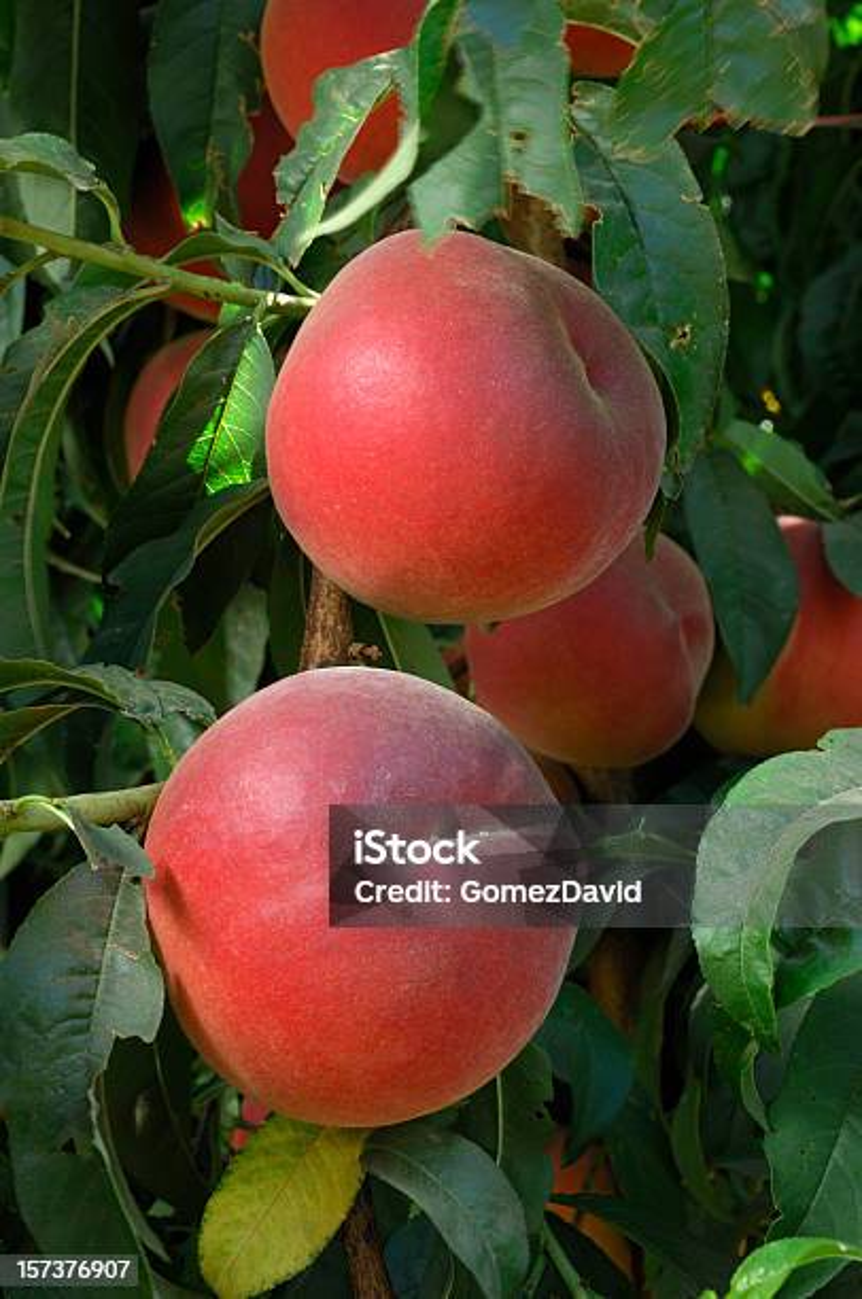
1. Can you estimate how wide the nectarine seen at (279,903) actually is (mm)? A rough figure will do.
75
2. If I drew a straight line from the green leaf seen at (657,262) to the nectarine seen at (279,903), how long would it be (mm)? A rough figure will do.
137
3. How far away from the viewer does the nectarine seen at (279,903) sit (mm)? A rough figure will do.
478
